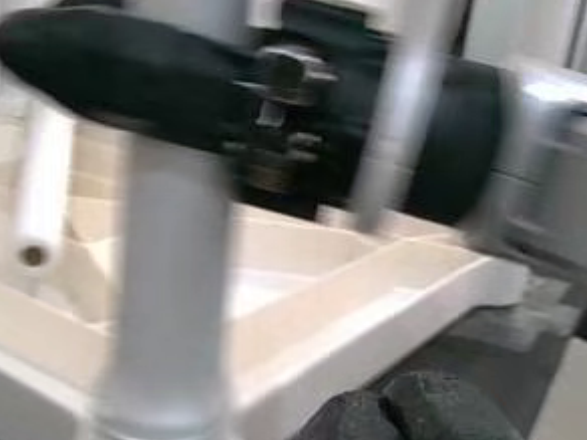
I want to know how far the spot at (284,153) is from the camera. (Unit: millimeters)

It's about 225 millimeters away.

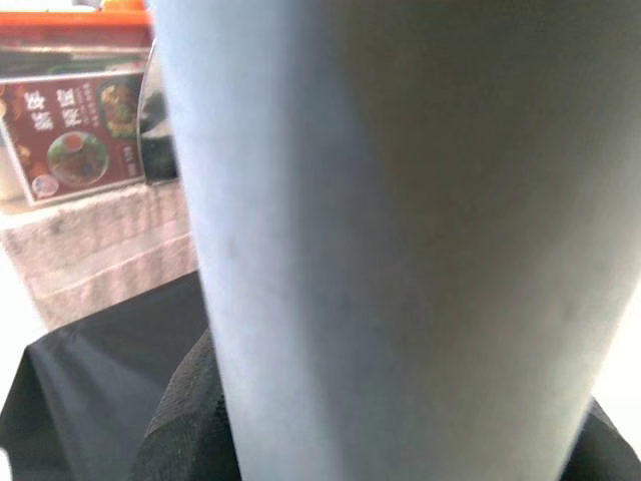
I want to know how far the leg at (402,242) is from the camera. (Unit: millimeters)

It's about 44 millimeters away.

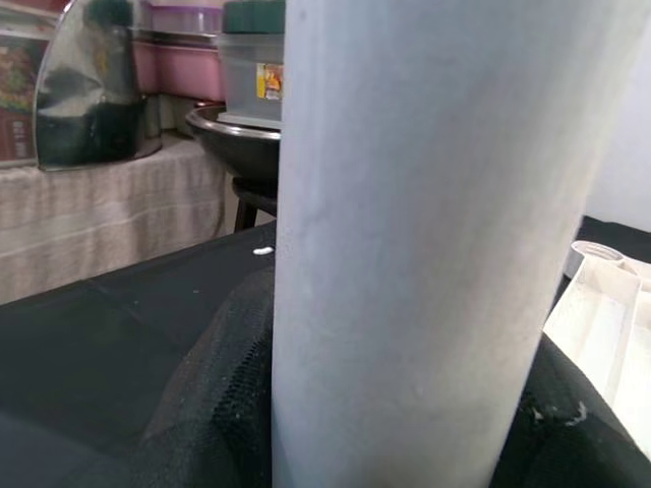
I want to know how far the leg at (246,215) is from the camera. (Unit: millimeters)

It's about 773 millimeters away.

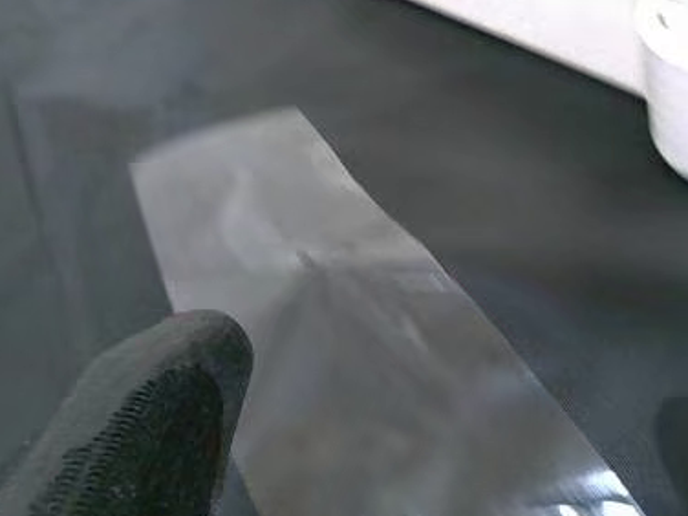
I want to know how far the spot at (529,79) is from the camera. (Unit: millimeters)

It's about 217 millimeters away.

